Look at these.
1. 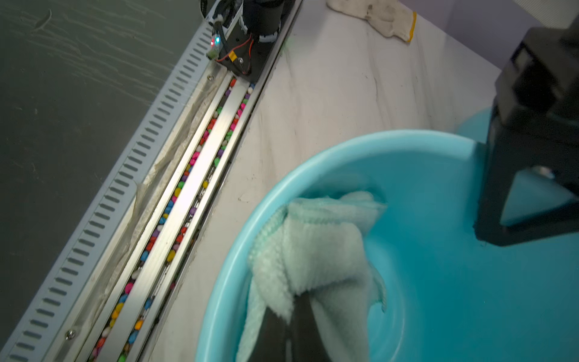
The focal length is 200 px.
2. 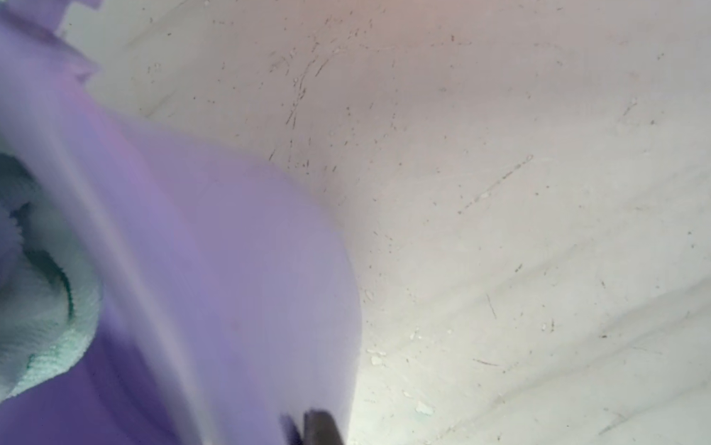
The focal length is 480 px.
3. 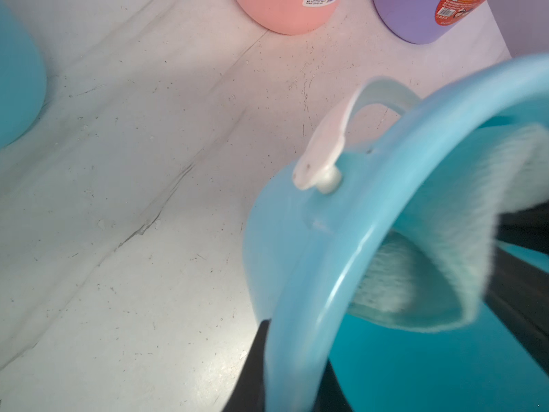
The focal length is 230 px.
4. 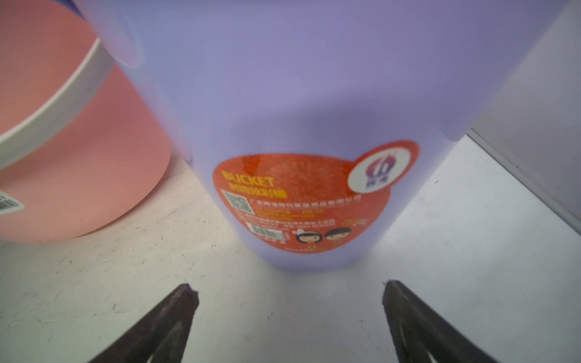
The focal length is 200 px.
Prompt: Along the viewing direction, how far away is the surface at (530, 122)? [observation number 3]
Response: It's roughly 6.3 centimetres from the lens.

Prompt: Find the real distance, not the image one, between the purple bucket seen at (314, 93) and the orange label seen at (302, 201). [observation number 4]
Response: I get 4.0 centimetres.

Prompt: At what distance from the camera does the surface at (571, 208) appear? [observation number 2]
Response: Roughly 30.2 centimetres from the viewpoint.

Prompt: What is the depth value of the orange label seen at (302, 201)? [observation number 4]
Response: 7.8 centimetres.

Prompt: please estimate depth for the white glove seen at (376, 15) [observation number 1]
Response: Estimated at 44.5 centimetres.

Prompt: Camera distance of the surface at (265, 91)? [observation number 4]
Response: Estimated at 4.9 centimetres.

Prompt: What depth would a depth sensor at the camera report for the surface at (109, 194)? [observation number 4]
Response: Somewhere near 18.1 centimetres.

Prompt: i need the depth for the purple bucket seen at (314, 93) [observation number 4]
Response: Depth: 4.9 centimetres.

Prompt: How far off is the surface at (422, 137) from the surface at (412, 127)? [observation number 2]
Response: It comes to 0.9 centimetres.

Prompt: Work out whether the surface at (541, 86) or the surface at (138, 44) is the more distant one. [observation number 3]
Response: I think the surface at (138, 44).

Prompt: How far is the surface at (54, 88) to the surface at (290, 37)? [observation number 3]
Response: Around 30.7 centimetres.

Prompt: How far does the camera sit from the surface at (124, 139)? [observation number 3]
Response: 28.8 centimetres or so.

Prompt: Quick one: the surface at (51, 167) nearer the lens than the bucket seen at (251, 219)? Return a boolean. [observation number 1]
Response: false

